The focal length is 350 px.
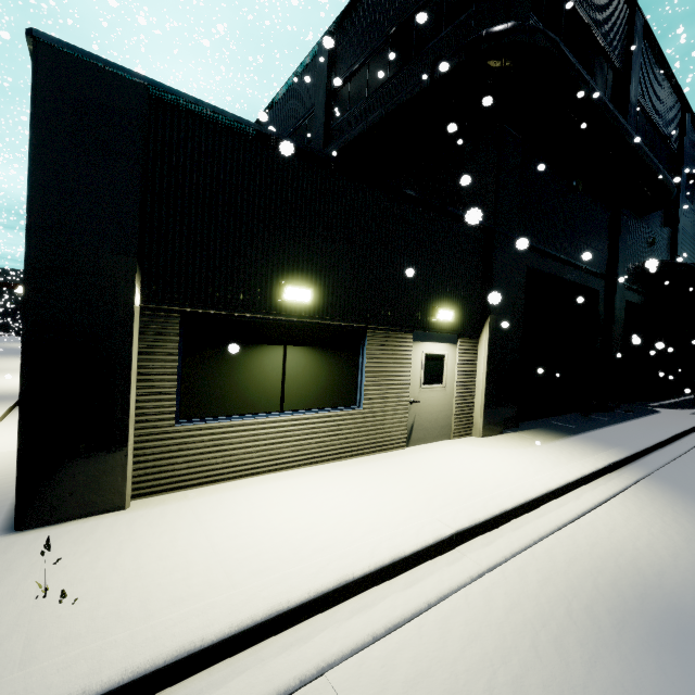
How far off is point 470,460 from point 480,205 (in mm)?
5927

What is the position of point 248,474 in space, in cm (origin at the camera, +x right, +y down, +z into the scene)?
(-146, 185, 509)

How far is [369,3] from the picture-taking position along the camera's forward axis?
1256 cm

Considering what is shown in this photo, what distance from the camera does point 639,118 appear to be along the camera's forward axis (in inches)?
566

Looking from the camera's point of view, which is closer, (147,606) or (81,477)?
(147,606)

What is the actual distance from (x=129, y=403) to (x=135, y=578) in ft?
5.99

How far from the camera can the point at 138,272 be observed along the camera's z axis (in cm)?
400

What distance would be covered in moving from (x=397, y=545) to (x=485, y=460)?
144 inches

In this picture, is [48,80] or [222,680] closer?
[222,680]

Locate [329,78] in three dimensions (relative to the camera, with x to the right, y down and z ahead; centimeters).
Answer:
(-74, -1117, 1445)

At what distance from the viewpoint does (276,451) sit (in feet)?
17.5

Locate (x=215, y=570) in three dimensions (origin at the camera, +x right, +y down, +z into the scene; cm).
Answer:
(-117, 198, 308)

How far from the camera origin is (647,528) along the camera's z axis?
484cm

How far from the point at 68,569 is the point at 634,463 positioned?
9.82m

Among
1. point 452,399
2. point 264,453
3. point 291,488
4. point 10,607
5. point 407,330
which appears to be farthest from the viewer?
point 452,399

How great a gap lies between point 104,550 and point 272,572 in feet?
5.36

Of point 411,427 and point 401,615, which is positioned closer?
point 401,615

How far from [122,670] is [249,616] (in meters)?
0.78

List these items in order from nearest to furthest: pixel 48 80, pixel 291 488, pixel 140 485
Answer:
1. pixel 48 80
2. pixel 140 485
3. pixel 291 488

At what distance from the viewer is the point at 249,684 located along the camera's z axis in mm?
2277

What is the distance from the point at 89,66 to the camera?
11.9 feet

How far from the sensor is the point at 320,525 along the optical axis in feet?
12.9

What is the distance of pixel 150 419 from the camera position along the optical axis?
14.1 ft
